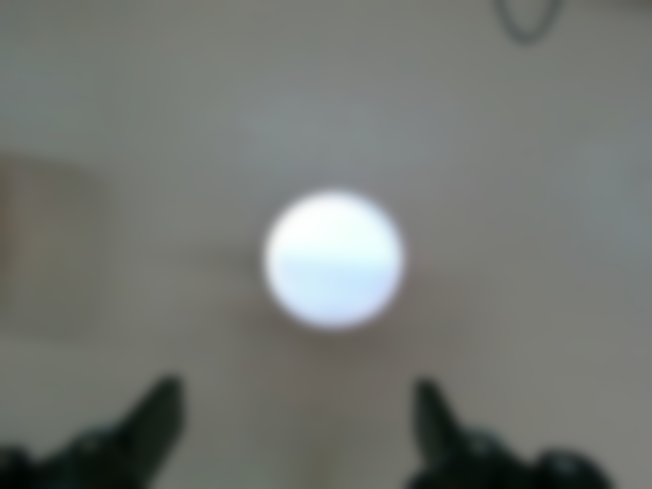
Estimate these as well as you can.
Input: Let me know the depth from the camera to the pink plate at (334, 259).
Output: Maybe 54.8 centimeters.
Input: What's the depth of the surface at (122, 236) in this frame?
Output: The camera is 54.5 centimeters from the surface at (122, 236).
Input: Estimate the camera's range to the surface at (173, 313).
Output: 55.9 centimeters, roughly.
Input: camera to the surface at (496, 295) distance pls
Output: I'd say 56.6 centimeters.
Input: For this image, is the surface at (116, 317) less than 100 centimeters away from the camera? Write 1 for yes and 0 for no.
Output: 1
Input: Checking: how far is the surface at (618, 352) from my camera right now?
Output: Maybe 58.0 centimeters.
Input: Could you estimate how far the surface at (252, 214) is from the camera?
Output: 54.5 centimeters, roughly.
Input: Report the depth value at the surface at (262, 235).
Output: It's about 54.9 centimeters away.
